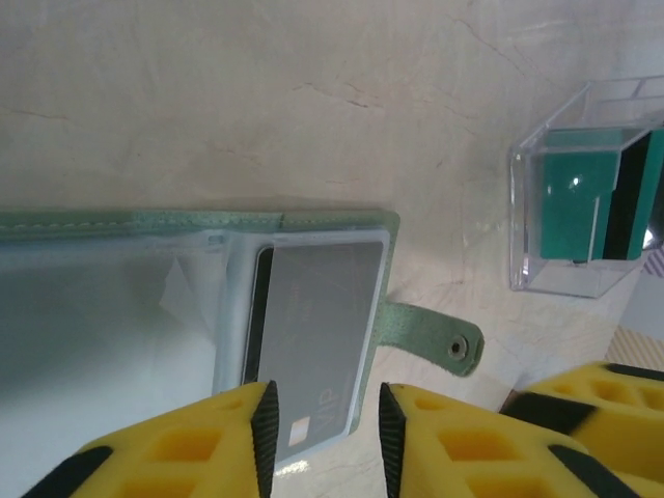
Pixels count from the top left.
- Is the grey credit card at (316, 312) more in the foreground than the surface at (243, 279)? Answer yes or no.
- No
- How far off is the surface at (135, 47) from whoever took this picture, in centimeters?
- It's about 9.1 cm away.
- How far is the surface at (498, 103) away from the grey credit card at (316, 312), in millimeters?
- approx 136 mm
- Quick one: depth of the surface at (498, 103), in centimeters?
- Looks like 19.3 cm.
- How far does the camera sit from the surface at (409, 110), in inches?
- Roughly 6.1 in from the viewpoint.
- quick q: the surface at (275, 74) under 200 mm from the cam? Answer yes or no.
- Yes
